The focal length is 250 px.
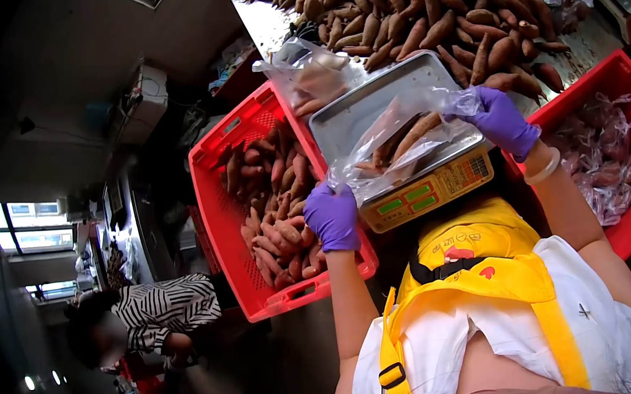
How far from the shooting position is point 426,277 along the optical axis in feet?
1.177

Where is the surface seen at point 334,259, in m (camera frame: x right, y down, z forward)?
(0.028, 0.098, 0.387)

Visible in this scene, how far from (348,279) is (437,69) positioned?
47.5cm

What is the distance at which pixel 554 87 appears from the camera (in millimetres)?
388

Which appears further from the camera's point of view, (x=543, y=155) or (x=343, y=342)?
(x=343, y=342)

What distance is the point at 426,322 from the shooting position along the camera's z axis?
0.216m

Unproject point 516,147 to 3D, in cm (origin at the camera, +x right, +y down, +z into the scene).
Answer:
(24.5, -6.1, 23.5)

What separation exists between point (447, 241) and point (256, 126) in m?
0.695

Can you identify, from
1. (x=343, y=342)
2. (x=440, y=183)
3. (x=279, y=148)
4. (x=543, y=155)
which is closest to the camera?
(x=543, y=155)

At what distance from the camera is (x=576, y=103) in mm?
403

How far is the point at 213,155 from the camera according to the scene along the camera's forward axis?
34.80 inches

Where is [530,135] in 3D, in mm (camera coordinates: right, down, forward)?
(261, -77, 221)

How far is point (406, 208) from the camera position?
556 millimetres

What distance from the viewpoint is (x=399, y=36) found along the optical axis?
1.864ft

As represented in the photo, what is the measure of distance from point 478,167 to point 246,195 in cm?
77.2

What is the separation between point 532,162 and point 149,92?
6.600 feet

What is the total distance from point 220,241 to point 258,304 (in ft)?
0.788

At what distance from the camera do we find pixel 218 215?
84.8cm

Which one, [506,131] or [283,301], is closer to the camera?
[506,131]

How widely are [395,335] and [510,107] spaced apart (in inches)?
12.13

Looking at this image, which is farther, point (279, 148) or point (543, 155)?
point (279, 148)

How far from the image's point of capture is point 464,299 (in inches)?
8.55

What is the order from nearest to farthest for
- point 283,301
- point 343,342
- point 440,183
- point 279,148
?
point 343,342
point 440,183
point 283,301
point 279,148
